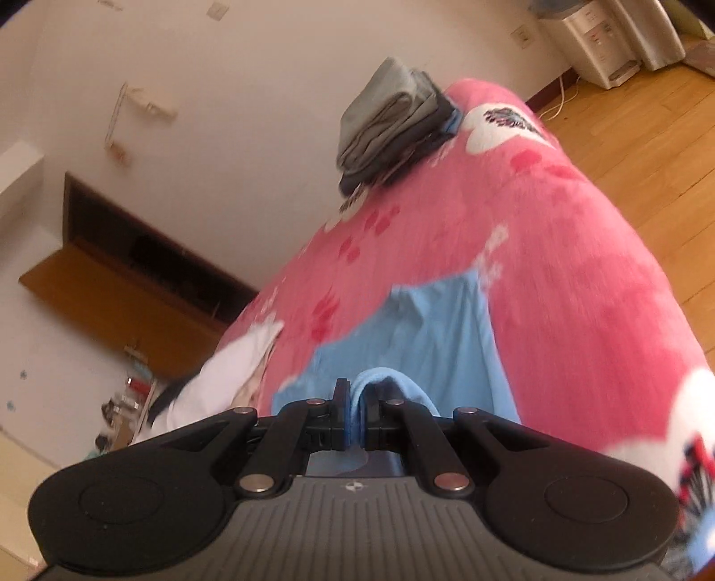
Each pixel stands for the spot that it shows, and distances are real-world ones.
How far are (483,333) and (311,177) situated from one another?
5.137 feet

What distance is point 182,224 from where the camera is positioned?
1.927 m

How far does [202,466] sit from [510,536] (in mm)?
60

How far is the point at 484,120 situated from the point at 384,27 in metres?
1.023

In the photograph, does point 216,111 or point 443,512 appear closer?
point 443,512

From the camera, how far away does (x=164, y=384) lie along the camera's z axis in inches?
81.94

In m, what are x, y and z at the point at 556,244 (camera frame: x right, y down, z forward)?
(0.190, -0.059, 0.271)

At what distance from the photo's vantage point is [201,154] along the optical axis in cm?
155.0

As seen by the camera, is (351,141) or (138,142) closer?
(351,141)

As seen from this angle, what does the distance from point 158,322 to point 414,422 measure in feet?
9.123

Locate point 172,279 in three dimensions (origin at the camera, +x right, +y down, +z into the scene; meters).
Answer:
(-1.633, -0.241, 2.656)

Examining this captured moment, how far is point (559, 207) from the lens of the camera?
0.286 m

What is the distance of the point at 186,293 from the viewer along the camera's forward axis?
2.796m

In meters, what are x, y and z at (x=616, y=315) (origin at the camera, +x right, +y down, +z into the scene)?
(0.197, 0.007, 0.195)

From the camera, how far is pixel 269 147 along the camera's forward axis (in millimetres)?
1526

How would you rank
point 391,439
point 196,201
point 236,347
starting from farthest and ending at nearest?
point 196,201, point 236,347, point 391,439

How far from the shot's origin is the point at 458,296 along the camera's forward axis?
34.0 cm

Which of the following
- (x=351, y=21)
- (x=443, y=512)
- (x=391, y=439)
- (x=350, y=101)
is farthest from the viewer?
(x=350, y=101)

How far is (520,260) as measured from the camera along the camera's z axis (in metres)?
0.299

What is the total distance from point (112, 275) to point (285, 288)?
90.91 inches

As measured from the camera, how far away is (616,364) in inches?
7.05

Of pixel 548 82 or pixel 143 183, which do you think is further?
pixel 143 183

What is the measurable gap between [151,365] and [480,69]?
263.4 centimetres
